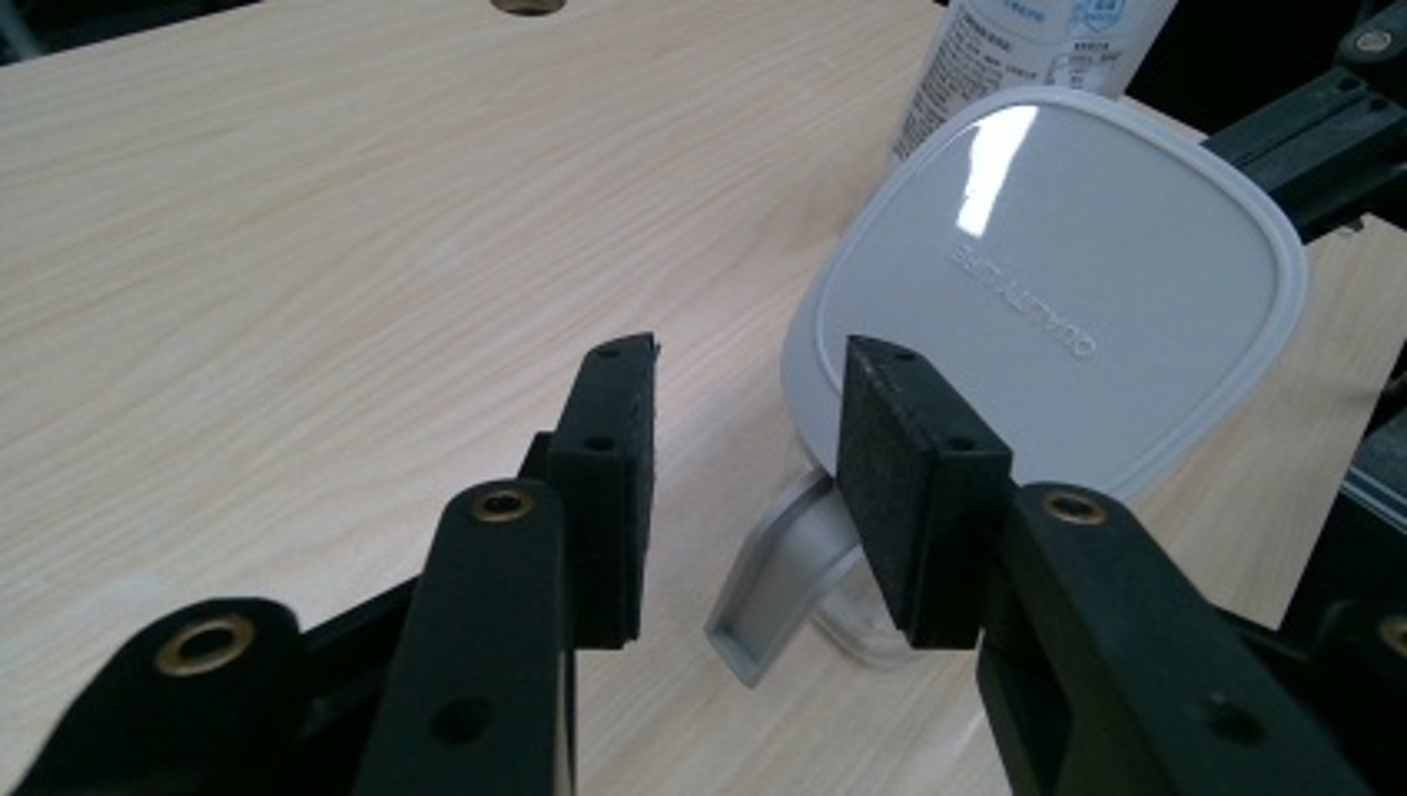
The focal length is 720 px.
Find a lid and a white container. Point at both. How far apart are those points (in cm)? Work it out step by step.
Lid: at (1066, 257), depth ≈ 15.5 cm
White container: at (1010, 41), depth ≈ 25.2 cm
Gap in the image plane ≈ 10.0 cm
Depth gap = 25.2 − 15.5 = 9.7 cm
Straight-line distance = √(gap in the image plane² + depth gap²) = √(10.0² + 9.7²) = 13.9 cm
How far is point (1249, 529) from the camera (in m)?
0.284
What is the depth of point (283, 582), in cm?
22.8
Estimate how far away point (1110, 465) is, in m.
0.142
